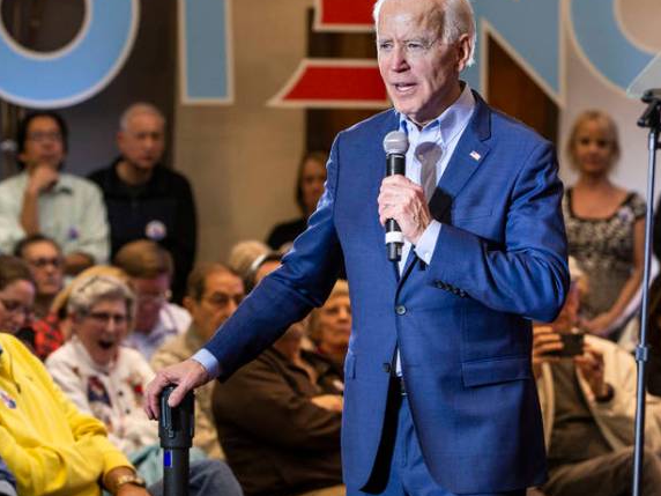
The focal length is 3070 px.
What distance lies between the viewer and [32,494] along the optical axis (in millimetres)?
7358

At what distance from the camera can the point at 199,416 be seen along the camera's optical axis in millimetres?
9208

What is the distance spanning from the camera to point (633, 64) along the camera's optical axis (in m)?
13.5

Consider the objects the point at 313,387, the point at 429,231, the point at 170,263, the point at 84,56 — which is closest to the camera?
the point at 429,231

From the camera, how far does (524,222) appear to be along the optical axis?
4.69 meters

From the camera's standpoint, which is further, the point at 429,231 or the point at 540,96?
the point at 540,96

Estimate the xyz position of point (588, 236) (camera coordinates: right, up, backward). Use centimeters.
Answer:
(103, 5, -1223)

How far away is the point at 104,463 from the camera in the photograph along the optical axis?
7.83m

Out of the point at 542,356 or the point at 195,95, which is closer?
the point at 542,356

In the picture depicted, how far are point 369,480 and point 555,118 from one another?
9.22 metres

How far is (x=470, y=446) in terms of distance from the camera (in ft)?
15.3

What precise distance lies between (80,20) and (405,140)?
374 inches

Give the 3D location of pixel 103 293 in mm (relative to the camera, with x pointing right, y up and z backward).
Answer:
(-657, -130, -8896)

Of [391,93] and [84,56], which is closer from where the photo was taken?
[391,93]

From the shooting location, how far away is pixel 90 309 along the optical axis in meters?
8.85

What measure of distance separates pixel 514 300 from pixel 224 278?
18.4ft

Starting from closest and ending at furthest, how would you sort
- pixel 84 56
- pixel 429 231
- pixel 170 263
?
pixel 429 231 → pixel 170 263 → pixel 84 56

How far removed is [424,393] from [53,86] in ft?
30.4

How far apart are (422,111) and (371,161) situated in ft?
0.55

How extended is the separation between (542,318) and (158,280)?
22.9 feet

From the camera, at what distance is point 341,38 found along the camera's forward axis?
1399cm

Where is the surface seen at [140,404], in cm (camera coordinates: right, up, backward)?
(-56, -46, -905)

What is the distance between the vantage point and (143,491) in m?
7.66
